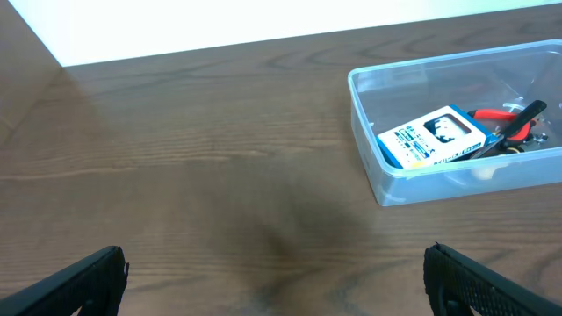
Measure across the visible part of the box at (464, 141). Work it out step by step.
True size ≈ 19.8 cm
Edge pixels: (452, 54), (472, 194)
Size in pixels = √((472 − 452)² + (194 − 54)²) = 141 px
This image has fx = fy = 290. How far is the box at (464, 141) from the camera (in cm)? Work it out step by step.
Distance = focal length × true size / size in pixels = 290 × 19.8 / 141 = 40.7 cm
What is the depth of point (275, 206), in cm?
39.6
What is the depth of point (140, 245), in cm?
38.3
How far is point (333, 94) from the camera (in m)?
0.527
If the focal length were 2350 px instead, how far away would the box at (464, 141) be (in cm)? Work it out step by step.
Distance = focal length × true size / size in pixels = 2350 × 19.8 / 141 = 330.0 cm
